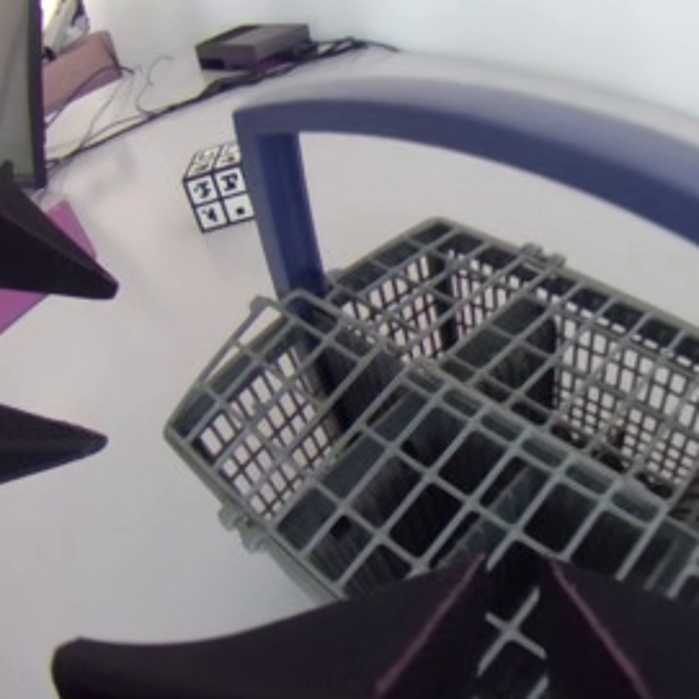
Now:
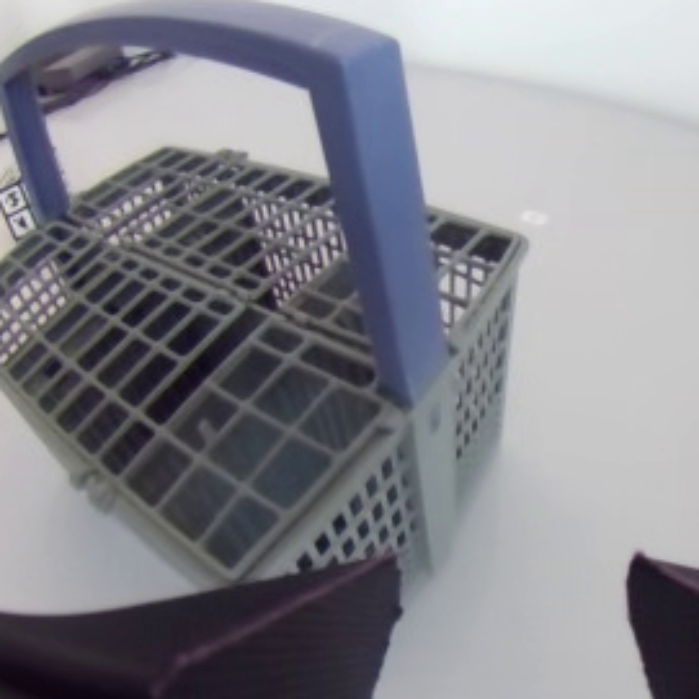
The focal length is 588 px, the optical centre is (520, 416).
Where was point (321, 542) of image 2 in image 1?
out of view
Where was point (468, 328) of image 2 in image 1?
out of view
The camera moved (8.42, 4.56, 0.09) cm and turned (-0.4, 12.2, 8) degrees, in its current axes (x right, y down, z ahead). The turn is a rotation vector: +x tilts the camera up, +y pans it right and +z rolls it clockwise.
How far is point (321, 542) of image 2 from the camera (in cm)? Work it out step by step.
In image 1: out of view, so can't triangulate
Estimated depth ~ 14.0 cm
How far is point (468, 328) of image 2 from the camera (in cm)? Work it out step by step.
In image 1: out of view, so can't triangulate
Estimated depth ~ 17.2 cm
